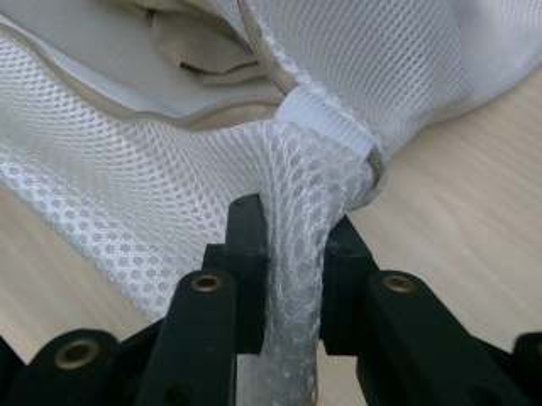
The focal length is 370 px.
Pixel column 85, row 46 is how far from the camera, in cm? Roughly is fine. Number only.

26

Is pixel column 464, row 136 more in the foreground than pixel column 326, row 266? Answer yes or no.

no

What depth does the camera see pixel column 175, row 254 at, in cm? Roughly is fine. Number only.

14

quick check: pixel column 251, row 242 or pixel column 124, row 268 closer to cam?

pixel column 251, row 242

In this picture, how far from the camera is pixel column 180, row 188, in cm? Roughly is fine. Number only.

16

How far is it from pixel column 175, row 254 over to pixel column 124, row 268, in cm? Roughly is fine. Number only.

2

